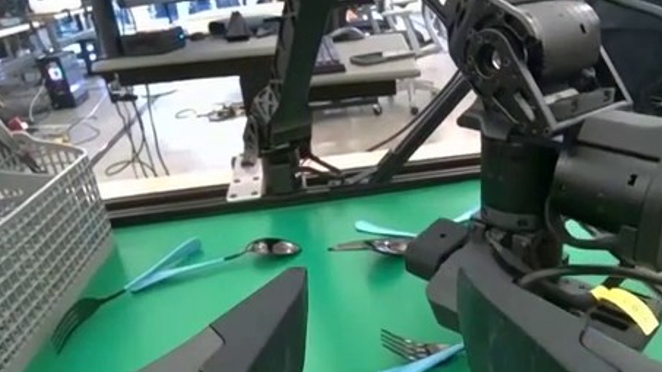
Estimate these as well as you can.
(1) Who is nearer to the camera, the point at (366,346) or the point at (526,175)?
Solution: The point at (526,175).
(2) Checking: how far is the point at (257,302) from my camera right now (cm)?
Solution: Its depth is about 8.2 centimeters.
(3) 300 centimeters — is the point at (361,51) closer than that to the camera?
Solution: yes
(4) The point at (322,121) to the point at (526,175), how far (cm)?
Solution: That's roughly 353.7 centimeters.
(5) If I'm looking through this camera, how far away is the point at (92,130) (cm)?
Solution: Approximately 384.9 centimeters.
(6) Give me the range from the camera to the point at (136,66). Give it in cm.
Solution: I'd estimate 115.8 centimeters.
